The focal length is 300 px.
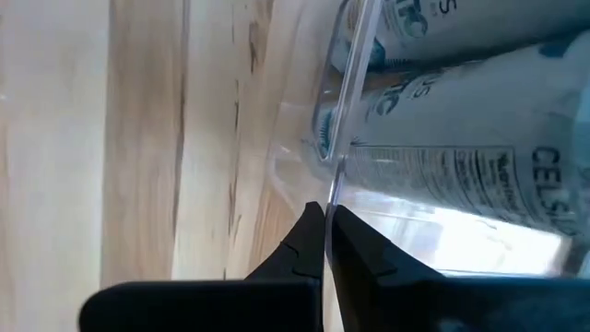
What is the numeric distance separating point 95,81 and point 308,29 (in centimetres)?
13.5

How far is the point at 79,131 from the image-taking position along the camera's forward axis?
171 mm

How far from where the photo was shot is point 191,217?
21.2 cm

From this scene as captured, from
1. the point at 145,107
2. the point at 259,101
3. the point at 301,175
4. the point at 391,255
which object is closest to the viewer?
the point at 391,255

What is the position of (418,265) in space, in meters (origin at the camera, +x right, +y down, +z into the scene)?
(0.025, 0.021, 0.063)

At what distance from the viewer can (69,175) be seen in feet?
0.578

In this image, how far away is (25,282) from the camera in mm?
185

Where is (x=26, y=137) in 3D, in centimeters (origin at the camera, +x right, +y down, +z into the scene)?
(-15.1, -1.6, 16.3)

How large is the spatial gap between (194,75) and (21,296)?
17.8 centimetres

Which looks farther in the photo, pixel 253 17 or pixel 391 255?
pixel 253 17

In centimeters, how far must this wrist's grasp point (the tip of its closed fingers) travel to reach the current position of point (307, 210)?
1.2

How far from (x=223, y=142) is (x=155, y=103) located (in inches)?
1.90

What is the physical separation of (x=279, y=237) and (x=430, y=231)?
153 millimetres

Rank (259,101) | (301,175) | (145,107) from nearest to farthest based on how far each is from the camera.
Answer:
(145,107) < (259,101) < (301,175)

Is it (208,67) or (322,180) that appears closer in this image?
(208,67)

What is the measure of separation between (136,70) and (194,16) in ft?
0.152

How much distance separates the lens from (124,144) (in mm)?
182

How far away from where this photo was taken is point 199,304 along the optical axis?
3.5cm

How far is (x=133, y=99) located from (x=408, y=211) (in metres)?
0.238

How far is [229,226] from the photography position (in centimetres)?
22.6

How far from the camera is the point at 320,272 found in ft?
0.202

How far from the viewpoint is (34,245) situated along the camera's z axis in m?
0.181

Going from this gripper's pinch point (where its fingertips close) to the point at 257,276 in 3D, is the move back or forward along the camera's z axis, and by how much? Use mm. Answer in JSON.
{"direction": "back", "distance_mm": 50}

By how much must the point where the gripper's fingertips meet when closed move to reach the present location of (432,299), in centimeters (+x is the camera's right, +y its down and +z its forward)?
(0.6, -0.2, -7.3)

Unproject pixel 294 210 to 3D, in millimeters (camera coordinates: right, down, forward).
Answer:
(-4, 36, 244)

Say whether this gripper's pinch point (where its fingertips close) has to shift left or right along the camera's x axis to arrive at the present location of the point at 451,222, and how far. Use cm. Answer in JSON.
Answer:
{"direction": "right", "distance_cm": 14.2}

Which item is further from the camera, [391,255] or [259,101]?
[259,101]
